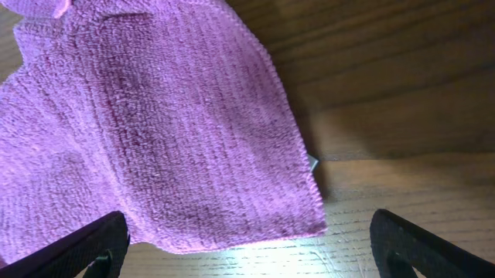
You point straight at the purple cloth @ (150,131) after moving 5cm to the left and 1cm up.
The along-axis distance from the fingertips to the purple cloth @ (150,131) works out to 6cm.
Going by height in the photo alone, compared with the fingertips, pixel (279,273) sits lower.
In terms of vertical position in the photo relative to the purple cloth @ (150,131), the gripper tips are further down.
